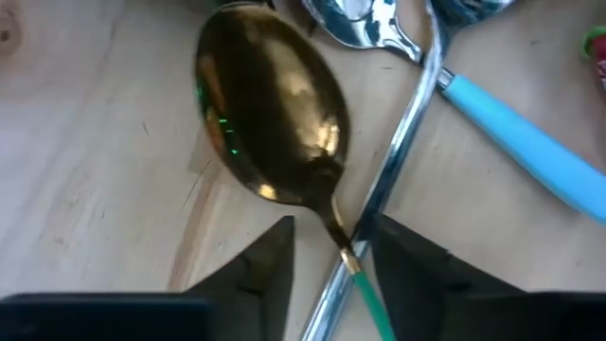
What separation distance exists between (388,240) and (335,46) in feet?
0.21

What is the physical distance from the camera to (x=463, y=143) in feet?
0.37

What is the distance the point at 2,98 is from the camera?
9.2 cm

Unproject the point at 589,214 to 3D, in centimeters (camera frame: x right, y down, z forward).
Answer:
(10.9, 1.6, 11.6)

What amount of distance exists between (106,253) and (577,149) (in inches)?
7.07

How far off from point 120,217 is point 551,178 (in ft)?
0.51

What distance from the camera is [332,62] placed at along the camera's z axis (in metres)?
0.10

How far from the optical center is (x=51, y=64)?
0.09m

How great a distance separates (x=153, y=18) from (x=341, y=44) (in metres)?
0.06

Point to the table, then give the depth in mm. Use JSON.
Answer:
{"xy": [85, 189], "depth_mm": 100}

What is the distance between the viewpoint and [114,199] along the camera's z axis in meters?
0.10

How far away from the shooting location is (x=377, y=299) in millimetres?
117

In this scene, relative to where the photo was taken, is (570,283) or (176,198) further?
(570,283)

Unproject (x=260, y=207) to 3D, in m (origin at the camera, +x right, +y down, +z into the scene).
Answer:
(-0.016, 0.012, 0.108)

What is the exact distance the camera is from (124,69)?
95 mm

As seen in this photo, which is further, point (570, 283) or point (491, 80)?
point (570, 283)

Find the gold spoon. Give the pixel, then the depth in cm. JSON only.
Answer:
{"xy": [270, 119], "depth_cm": 8.7}

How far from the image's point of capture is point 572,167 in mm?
111
